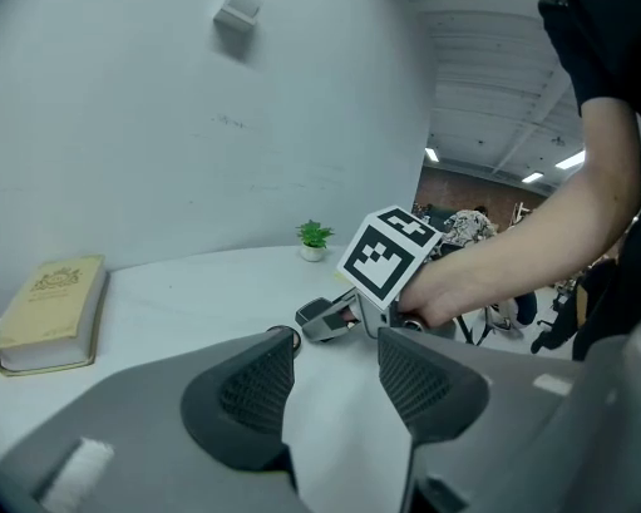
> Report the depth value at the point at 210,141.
35.0 cm
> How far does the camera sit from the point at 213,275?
37.4 cm
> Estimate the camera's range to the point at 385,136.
90.4 cm
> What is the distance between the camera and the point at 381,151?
92.6 cm
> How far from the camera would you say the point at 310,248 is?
48.0 cm
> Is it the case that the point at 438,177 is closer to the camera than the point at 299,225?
no
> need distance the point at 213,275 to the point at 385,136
106.9 cm
